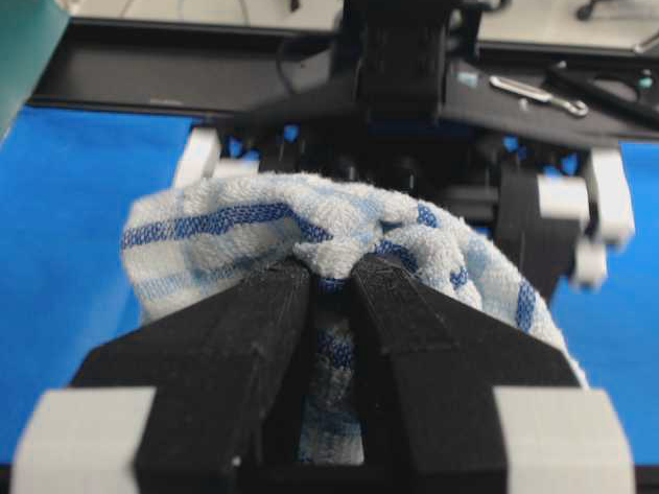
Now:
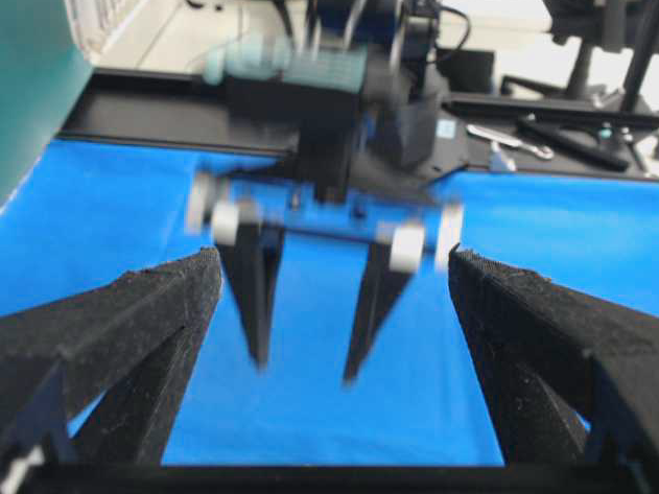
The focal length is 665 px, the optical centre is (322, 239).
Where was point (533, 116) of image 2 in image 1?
[564, 64]
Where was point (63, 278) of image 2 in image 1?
[34, 277]
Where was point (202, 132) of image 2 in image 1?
[191, 92]
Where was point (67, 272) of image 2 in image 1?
[39, 269]
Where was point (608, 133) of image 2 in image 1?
[649, 82]
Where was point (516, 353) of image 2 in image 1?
on the gripper
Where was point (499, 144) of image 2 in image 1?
[527, 99]
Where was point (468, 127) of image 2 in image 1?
[492, 80]
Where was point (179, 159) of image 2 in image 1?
[165, 126]
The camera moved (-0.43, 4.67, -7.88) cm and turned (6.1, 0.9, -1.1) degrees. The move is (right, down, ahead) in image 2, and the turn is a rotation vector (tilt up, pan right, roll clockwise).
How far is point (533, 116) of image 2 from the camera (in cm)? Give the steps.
In image 1: (564, 64)
Lens distortion: small
Without the rotation = (564, 64) rotated by (-6.1, -0.9, 1.1) degrees = (550, 143)
Disparity in y = 143 - 116 = 27 px
Pixels from centre = 143 - 239 = -96 px
Depth = (focal length * move down - pixels from centre * move ahead) / disparity = (665 * 4.67 - (-96) * (-7.88)) / 27 = (3105.55 - 756.48) / 27 = 2349.07 / 27 = 87.0 cm
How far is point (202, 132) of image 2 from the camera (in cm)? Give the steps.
In image 1: (191, 92)
Lens distortion: small
Without the rotation = (191, 92) rotated by (-6.1, -0.9, 1.1) degrees = (185, 162)
Disparity in y = 162 - 132 = 30 px
Pixels from centre = 162 - 239 = -77 px
Depth = (focal length * move down - pixels from centre * move ahead) / disparity = (665 * 4.67 - (-77) * (-7.88)) / 30 = (3105.55 - 606.76) / 30 = 2498.79 / 30 = 83.3 cm
